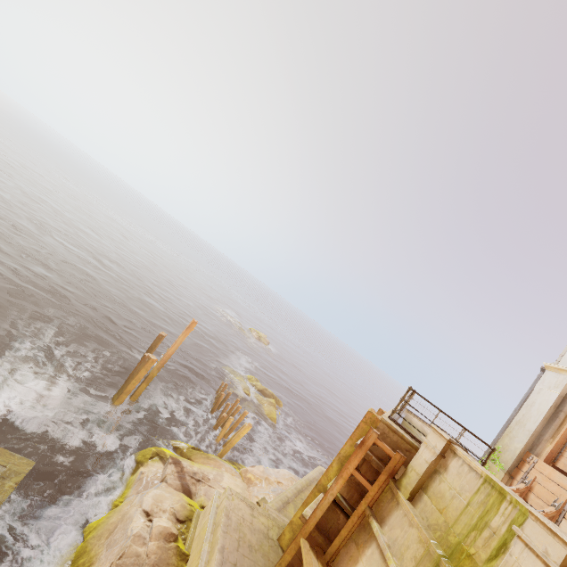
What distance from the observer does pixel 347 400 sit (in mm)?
60030

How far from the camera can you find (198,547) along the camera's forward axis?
7.81 m

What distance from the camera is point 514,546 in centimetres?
402

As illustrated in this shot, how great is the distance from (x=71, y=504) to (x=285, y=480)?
8.44 metres

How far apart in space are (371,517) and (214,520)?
15.9 feet

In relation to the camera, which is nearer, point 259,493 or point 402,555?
point 402,555

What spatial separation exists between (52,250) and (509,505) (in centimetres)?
3596

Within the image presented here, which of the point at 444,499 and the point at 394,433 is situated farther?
the point at 394,433

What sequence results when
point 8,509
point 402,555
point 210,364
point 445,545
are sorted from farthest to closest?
point 210,364 → point 8,509 → point 402,555 → point 445,545

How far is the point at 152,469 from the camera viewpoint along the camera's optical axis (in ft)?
35.7

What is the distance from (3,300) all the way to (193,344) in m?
16.4

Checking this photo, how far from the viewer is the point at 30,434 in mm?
10588

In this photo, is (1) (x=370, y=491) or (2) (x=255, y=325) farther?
(2) (x=255, y=325)

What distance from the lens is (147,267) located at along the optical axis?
4830 cm

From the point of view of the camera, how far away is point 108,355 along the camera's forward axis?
18563 millimetres

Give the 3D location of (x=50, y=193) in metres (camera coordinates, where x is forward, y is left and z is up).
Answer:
(50.62, 41.42, 15.96)

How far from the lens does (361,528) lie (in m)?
6.38

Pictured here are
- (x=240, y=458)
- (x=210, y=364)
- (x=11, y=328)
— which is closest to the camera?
(x=11, y=328)

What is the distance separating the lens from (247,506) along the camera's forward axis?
29.7ft

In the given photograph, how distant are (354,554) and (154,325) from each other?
26.1 m

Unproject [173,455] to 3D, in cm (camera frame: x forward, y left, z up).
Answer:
(1223, 472, -738)

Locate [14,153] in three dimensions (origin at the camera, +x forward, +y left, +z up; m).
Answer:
(62.32, 58.79, 28.23)

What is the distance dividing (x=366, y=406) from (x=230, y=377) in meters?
55.8
